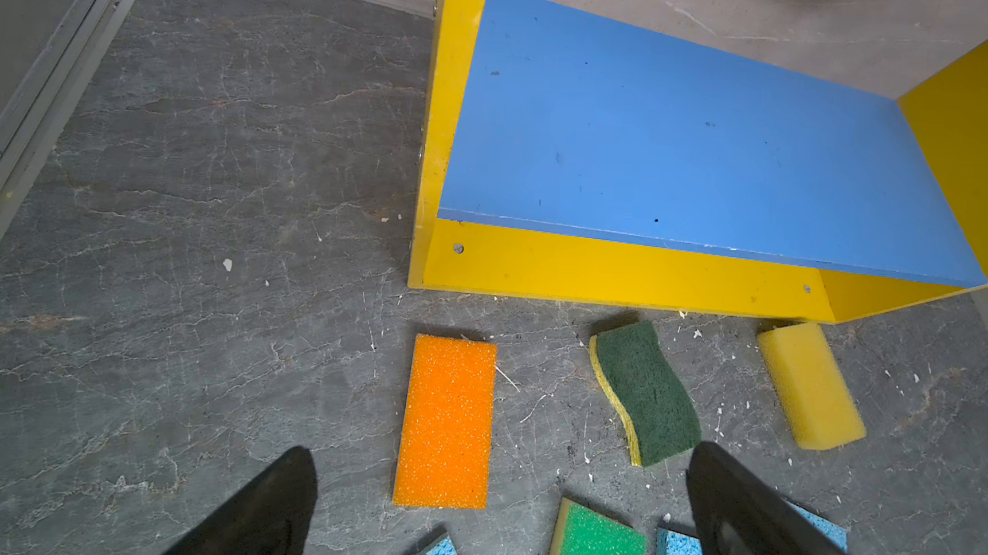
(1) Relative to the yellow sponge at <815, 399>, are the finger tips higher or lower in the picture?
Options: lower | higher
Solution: lower
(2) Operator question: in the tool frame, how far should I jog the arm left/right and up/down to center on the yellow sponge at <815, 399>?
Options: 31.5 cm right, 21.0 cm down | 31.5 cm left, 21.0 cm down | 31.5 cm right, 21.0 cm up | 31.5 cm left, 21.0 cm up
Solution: 31.5 cm right, 21.0 cm down
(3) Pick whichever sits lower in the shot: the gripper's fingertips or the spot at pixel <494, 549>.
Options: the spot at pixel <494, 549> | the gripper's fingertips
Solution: the spot at pixel <494, 549>
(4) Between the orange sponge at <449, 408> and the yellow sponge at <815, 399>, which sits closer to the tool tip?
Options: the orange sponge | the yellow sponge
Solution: the orange sponge
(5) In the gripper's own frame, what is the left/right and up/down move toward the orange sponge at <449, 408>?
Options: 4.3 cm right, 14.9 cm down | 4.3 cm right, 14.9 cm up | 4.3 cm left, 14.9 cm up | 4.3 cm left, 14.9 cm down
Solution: 4.3 cm left, 14.9 cm down
